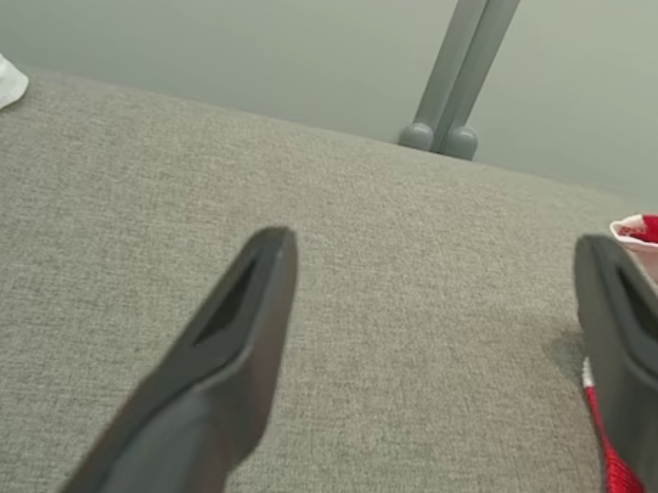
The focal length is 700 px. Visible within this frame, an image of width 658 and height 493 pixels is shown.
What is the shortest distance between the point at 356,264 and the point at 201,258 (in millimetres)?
74

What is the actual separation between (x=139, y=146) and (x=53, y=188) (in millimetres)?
62

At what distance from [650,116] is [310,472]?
33.31 inches

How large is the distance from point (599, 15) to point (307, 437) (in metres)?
0.761

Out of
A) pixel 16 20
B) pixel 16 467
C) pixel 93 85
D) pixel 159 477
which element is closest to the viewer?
pixel 159 477

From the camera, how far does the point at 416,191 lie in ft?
1.387

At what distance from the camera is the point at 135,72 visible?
831 mm

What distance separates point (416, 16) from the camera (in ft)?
2.652

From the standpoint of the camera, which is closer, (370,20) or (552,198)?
(552,198)

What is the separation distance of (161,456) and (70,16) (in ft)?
2.657

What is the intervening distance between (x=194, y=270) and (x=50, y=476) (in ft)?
0.362

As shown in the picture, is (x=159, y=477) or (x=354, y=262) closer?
(x=159, y=477)

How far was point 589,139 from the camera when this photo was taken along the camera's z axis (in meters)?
0.927

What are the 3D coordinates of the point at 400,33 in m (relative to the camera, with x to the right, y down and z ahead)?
(0.085, -0.248, 0.819)

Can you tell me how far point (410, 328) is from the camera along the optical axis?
1.016 ft

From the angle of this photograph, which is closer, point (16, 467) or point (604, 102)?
point (16, 467)

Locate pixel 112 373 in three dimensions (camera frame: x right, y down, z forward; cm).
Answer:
(-7.3, 4.4, 24.8)

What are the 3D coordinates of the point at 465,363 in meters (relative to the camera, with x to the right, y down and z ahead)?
(0.060, 0.052, 0.301)

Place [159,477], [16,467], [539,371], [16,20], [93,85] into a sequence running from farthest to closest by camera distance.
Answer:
1. [16,20]
2. [93,85]
3. [539,371]
4. [16,467]
5. [159,477]

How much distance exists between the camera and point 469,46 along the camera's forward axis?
2.723ft

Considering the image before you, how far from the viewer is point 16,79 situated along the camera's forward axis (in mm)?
377

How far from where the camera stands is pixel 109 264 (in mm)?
292

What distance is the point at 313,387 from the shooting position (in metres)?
0.266
